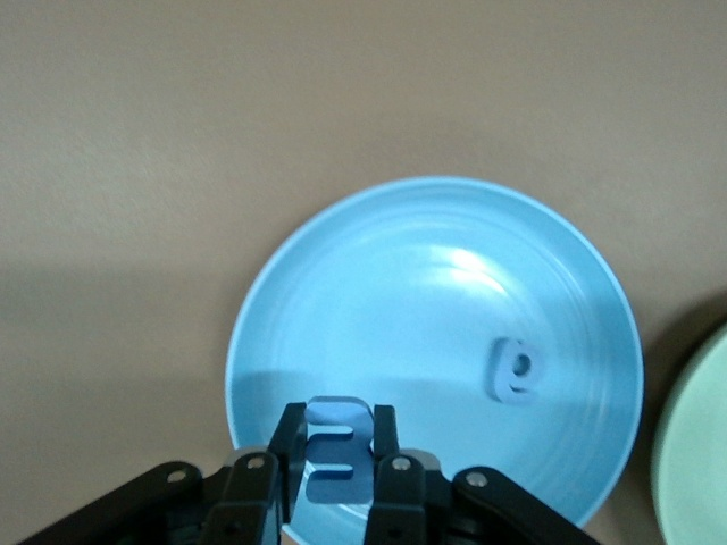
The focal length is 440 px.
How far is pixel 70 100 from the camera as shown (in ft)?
0.698

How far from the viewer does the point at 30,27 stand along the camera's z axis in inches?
8.26

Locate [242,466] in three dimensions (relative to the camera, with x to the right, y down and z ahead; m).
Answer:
(-0.033, 0.051, 0.117)

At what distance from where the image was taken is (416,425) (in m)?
0.223

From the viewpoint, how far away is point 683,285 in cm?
23.1

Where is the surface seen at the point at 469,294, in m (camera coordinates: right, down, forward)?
(0.051, 0.009, 0.220)

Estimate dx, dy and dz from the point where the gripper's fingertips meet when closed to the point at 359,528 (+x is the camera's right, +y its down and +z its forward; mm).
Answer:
(7, 63, 55)

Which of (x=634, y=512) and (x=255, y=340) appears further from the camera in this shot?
(x=634, y=512)

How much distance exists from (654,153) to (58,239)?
30.6 centimetres

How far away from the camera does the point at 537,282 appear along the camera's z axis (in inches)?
8.52

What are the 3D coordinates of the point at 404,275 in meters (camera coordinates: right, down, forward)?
(0.019, -0.001, 0.219)

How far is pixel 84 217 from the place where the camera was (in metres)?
0.217

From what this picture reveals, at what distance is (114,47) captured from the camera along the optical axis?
0.695 feet

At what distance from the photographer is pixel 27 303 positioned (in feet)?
0.716

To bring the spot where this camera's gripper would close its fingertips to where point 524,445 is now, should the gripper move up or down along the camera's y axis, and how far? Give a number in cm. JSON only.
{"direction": "down", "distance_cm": 2.4}

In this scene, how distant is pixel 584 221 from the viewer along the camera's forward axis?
227mm

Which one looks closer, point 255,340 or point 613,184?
point 255,340

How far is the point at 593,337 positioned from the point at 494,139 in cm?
11.0

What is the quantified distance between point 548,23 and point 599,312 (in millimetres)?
147

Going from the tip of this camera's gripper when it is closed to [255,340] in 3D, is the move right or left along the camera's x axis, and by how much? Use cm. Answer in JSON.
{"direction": "left", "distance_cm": 4.2}

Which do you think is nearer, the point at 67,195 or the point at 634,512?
the point at 67,195

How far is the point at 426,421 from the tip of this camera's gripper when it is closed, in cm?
7.2

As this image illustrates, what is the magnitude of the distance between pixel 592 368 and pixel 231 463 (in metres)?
0.175

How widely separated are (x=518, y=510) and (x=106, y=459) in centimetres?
21.5

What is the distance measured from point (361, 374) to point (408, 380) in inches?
0.94
